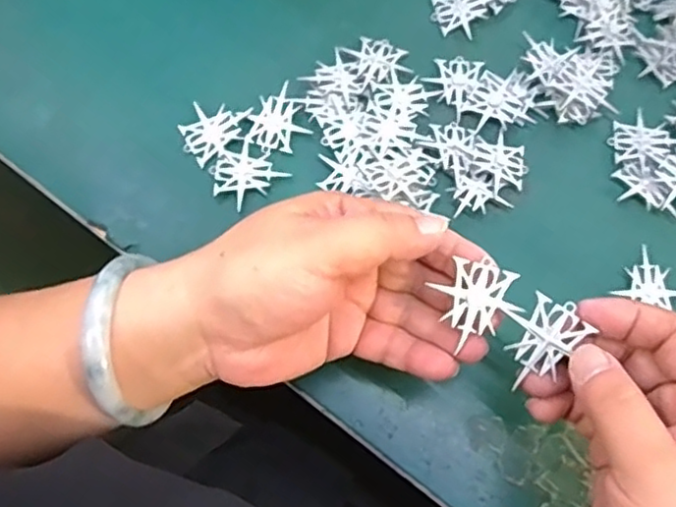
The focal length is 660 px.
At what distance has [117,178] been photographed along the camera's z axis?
13.98 inches

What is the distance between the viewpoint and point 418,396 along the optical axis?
0.319m

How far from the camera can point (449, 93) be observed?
36.5 centimetres

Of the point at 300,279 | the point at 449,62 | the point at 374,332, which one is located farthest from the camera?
the point at 449,62

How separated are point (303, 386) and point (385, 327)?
58mm

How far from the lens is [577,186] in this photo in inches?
13.72

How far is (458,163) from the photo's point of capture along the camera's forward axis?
34.7 cm

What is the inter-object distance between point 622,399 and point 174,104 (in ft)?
0.886

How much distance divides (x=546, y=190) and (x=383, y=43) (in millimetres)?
125

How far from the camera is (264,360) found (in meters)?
0.261

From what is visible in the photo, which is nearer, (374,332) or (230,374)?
(230,374)

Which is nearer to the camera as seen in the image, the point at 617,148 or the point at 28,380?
the point at 28,380

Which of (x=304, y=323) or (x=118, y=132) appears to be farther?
(x=118, y=132)

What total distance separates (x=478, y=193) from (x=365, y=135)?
0.068 meters

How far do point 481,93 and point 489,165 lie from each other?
44 millimetres

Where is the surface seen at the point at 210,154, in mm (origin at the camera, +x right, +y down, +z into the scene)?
(-68, -53, 356)

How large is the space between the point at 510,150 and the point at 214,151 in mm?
160

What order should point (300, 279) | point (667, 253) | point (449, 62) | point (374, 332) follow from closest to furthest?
1. point (300, 279)
2. point (374, 332)
3. point (667, 253)
4. point (449, 62)

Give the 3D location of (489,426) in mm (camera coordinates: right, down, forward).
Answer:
(73, 83, 312)

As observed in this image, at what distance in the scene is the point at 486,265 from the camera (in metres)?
0.268

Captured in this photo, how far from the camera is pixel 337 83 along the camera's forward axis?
1.197 ft

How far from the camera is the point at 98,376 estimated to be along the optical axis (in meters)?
0.243

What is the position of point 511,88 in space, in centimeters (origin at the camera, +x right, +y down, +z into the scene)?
(9.7, -9.2, 36.1)
